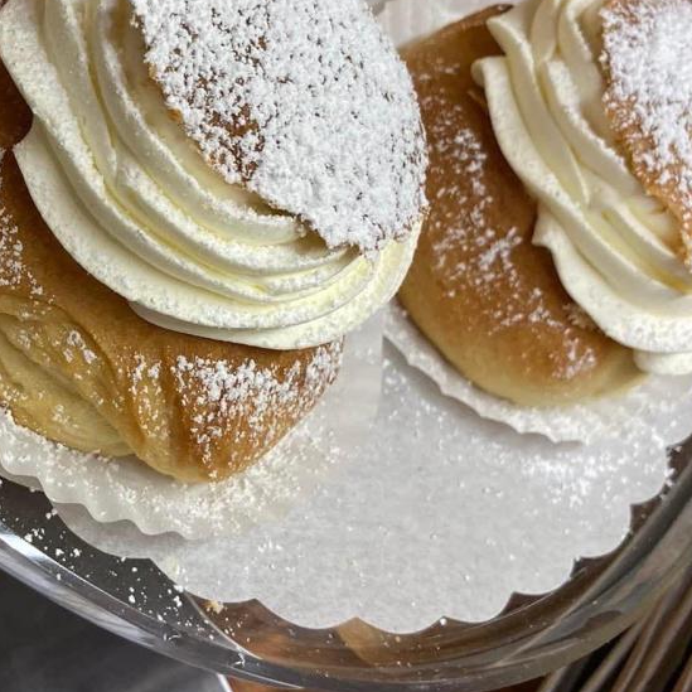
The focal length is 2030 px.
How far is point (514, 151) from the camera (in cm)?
36.9
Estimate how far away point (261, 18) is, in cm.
30.3
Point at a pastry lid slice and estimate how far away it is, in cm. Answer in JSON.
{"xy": [281, 73], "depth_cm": 30.2}
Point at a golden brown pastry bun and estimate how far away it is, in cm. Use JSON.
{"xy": [32, 277], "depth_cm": 30.8}
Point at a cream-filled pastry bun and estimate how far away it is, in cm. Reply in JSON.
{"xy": [153, 182], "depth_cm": 30.2}
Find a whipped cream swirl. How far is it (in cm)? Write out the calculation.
Pixel: (164, 178)
Edges: (9, 0), (311, 346)
Span in the image = sqrt((311 - 9)^2 + (346 - 0)^2) = 459 px
Physical span: about 6.9 cm
Distance from the camera = focal length * physical span / span in the image = 2030 * 6.9 / 459 = 30.5 cm
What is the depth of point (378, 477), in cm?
36.4
